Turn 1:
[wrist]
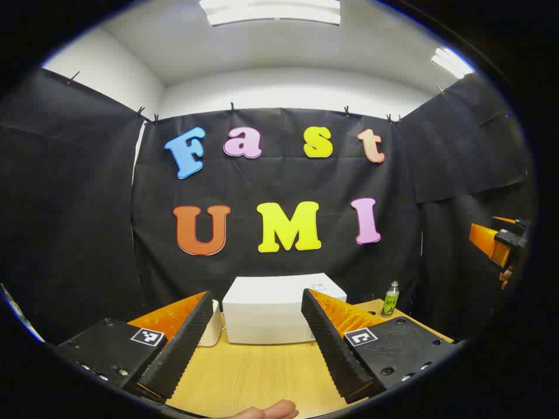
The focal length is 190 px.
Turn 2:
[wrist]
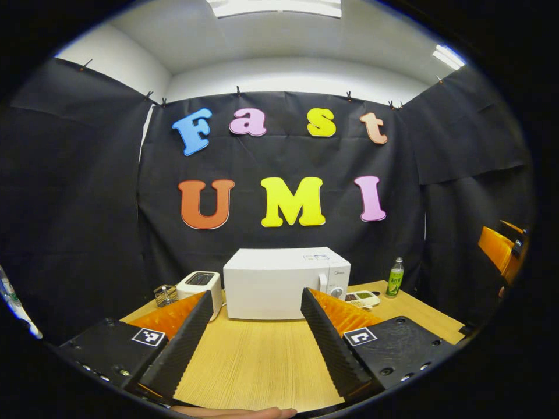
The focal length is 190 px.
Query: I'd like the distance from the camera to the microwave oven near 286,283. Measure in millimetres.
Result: 518 millimeters.
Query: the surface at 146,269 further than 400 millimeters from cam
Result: Yes.
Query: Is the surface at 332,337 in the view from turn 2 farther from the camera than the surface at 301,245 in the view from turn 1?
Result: No.
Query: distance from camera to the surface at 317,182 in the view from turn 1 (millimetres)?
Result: 1012 millimeters.
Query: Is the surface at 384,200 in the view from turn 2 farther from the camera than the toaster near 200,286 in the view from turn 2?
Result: Yes.
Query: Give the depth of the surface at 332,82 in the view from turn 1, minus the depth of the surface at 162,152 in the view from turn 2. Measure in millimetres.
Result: 678 millimeters.
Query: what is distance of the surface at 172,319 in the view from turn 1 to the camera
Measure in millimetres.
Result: 85 millimeters.
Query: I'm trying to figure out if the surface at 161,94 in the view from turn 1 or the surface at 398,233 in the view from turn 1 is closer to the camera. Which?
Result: The surface at 398,233 in the view from turn 1.
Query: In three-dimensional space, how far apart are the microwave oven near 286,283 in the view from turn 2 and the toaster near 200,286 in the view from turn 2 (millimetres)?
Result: 276 millimeters.
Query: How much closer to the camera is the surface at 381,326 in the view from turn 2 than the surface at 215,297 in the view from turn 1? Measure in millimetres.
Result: 765 millimeters.
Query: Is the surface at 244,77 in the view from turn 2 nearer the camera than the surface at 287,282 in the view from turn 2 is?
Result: No.
